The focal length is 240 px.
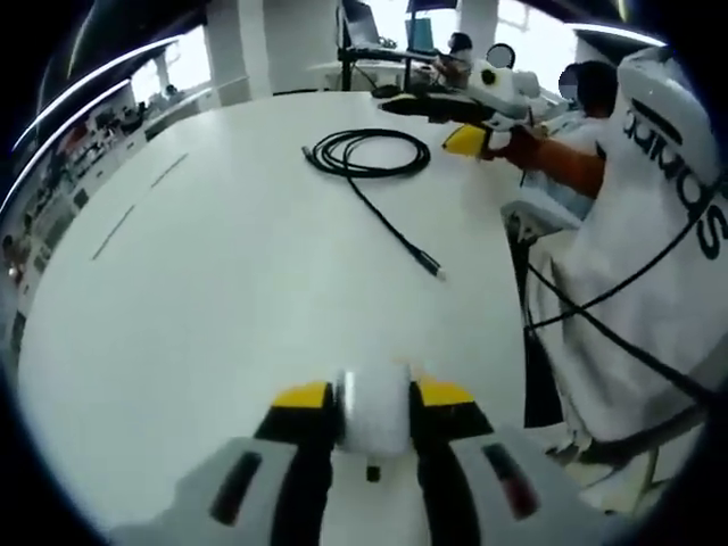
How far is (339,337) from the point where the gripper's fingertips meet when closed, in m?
0.035

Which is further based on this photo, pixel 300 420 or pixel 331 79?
pixel 331 79

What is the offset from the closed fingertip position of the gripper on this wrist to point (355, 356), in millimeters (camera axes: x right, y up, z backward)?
(-6, -3, -22)

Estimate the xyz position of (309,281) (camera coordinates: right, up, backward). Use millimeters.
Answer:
(-45, -7, -180)

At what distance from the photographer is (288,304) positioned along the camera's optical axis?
0.553ft

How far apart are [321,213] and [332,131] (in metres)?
0.235

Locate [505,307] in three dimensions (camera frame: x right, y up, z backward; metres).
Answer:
(0.109, -0.028, -0.167)

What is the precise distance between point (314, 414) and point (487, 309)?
144 mm

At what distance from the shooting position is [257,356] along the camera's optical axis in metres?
0.143

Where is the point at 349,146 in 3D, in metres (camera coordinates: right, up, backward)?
(-0.027, 0.182, -0.312)

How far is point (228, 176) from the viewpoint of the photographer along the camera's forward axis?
0.286 meters

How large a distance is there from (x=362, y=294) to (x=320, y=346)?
49 millimetres

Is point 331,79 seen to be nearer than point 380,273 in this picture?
No

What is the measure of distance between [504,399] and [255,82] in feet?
15.892

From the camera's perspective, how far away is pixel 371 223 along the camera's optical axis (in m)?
0.219

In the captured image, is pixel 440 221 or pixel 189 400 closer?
pixel 189 400

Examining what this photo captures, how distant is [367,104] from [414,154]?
31.9cm

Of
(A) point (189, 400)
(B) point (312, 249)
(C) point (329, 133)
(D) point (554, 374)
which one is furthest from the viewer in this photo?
(C) point (329, 133)

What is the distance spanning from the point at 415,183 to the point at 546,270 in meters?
0.230

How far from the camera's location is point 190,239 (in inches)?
8.30

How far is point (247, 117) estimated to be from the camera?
0.489 m

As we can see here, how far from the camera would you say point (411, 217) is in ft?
0.738

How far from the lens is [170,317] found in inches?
6.09

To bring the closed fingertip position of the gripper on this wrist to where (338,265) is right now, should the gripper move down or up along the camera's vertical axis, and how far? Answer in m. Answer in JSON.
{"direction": "up", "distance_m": 0.056}

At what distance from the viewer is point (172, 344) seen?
141 millimetres

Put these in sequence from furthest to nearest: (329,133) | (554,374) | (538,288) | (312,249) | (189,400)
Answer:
1. (329,133)
2. (538,288)
3. (554,374)
4. (312,249)
5. (189,400)

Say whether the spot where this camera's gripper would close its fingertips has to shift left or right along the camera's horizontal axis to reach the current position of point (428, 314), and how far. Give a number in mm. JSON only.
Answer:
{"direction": "right", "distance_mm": 45}
